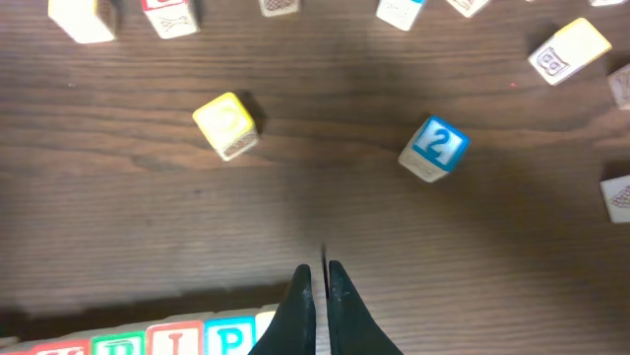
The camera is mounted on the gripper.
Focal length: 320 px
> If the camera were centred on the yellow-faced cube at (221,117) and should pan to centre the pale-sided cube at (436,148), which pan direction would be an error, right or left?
left
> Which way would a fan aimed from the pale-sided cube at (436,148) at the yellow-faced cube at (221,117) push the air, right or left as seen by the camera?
left
